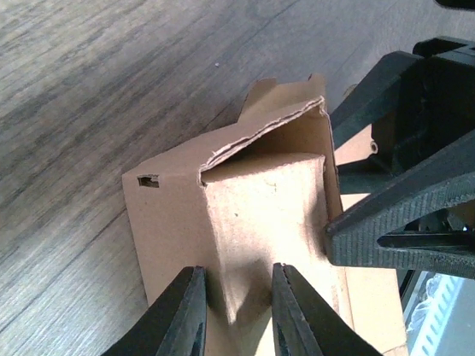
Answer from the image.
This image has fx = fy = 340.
Q1. Does the extended centerline of the gripper come within 1 centimeter of the box at pixel column 239, row 199?
(A) Yes
(B) No
A1. B

Q2. Tell me the along-axis distance from the gripper's tips to the box at pixel column 239, row 199.
A2. 0.7 centimeters

